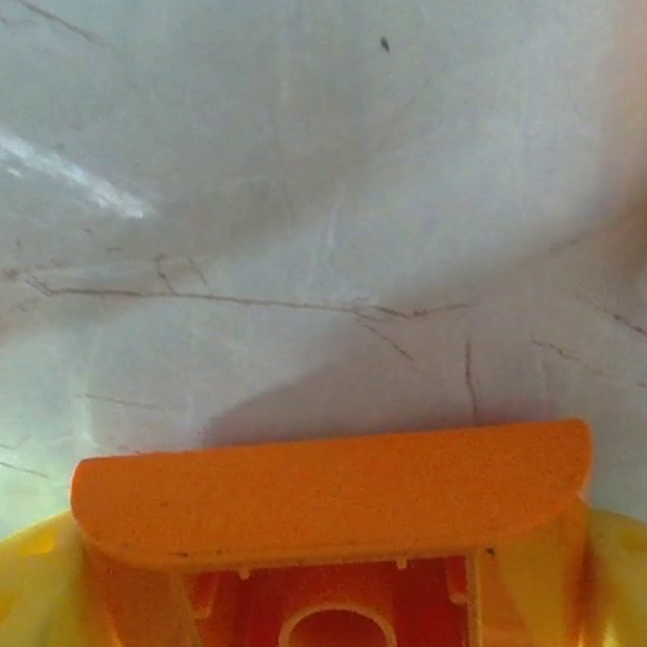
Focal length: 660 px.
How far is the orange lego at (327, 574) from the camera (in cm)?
7.3
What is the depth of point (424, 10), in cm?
6.9
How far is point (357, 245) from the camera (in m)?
0.079
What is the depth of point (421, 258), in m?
0.079
